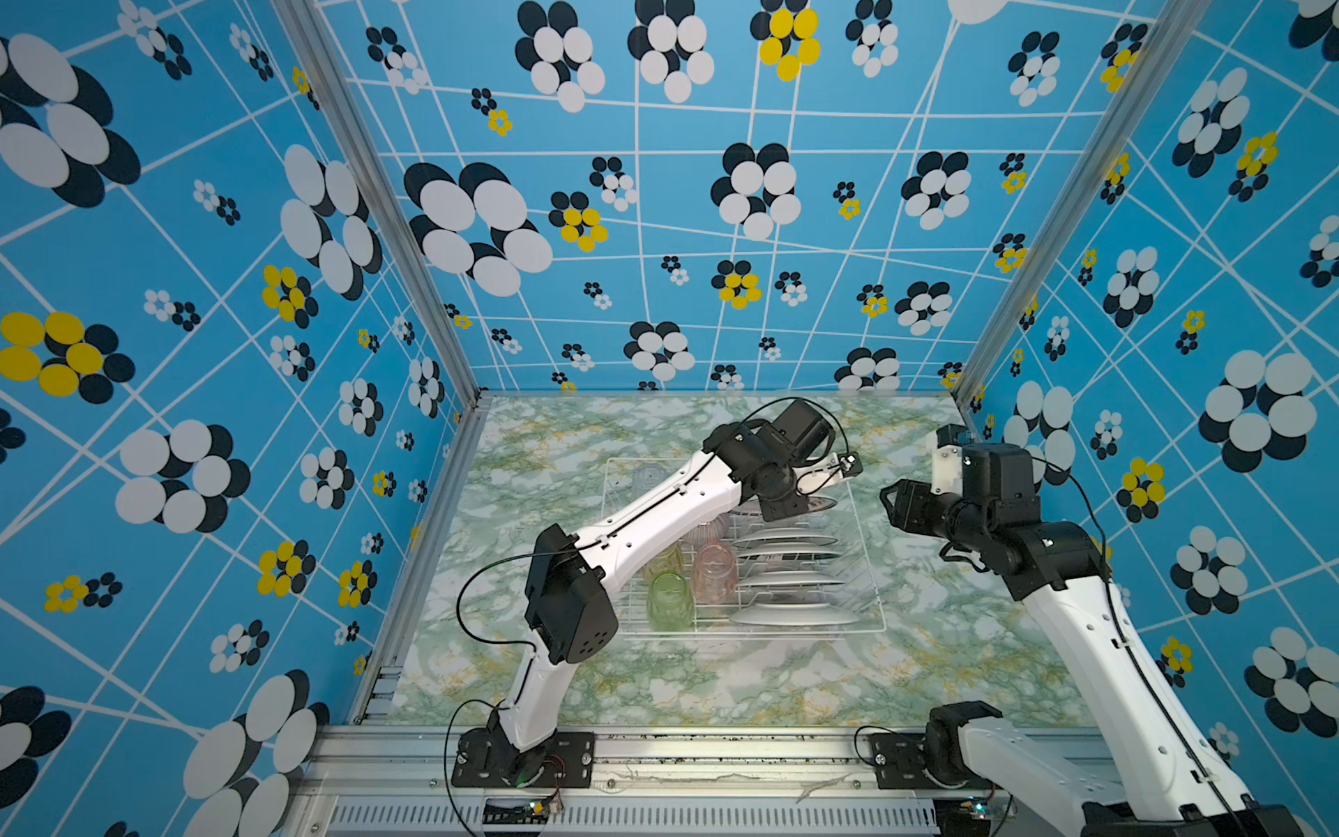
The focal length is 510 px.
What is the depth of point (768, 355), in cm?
119.4
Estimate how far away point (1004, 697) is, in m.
0.81
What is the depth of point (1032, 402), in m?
1.02
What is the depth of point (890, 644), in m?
0.86
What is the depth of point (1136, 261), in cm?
78.9
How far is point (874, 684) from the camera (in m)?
0.82
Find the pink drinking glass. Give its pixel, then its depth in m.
(708, 577), 0.822 m
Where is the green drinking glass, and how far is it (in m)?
(668, 612), 0.795 m
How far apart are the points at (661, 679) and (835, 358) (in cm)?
79.1
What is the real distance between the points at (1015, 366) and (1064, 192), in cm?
33.4
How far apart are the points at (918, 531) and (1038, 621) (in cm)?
18.5
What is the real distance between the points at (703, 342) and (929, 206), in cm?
50.7
